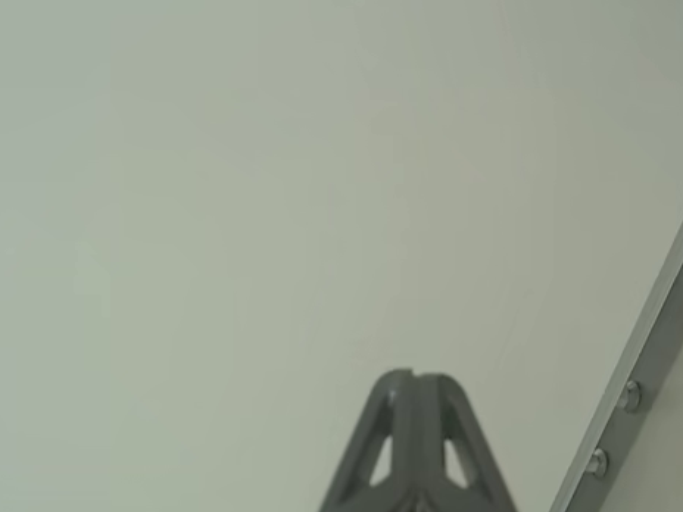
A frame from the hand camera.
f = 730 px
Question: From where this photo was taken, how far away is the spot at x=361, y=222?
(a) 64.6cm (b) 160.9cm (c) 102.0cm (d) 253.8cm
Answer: a

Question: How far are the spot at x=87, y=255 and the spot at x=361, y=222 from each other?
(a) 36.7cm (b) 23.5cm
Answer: b

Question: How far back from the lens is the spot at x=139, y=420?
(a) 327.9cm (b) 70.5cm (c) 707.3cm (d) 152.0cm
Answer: b

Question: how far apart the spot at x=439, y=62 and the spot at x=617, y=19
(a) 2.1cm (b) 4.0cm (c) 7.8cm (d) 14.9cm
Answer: d

